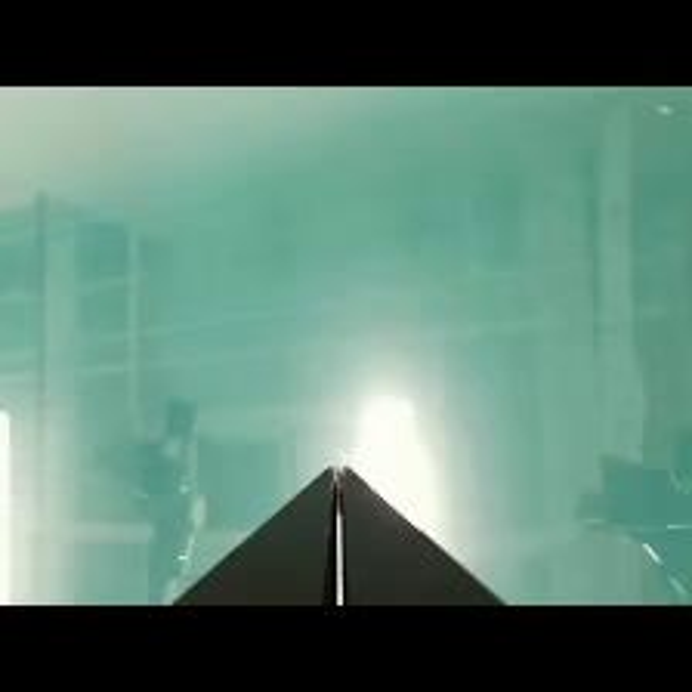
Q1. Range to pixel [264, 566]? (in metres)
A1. That's 0.114 metres.

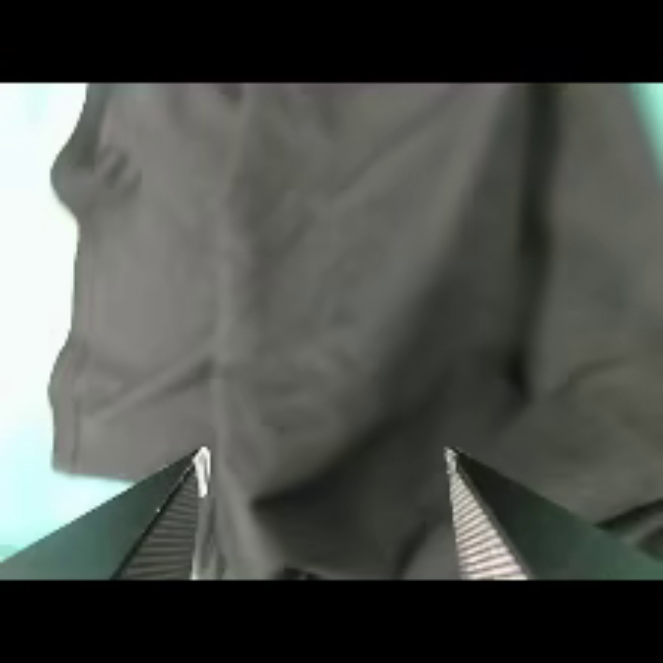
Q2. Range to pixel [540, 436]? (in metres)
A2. That's 0.315 metres.

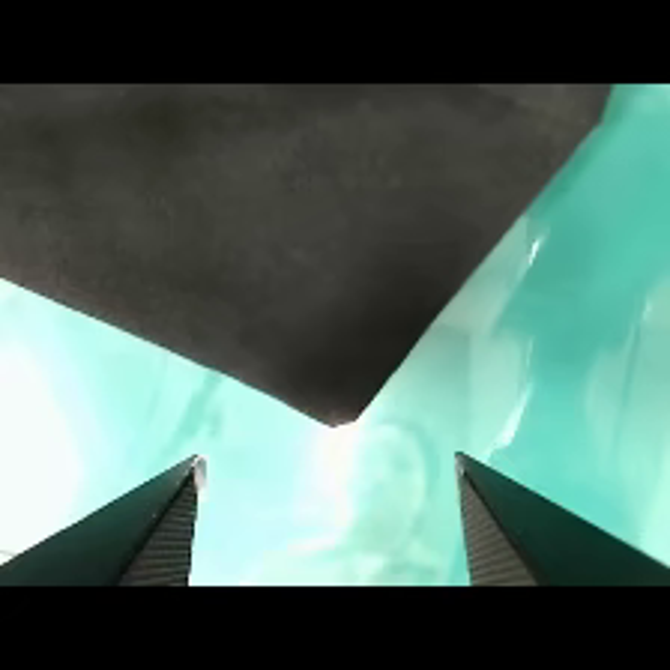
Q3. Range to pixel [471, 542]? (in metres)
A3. That's 0.151 metres.

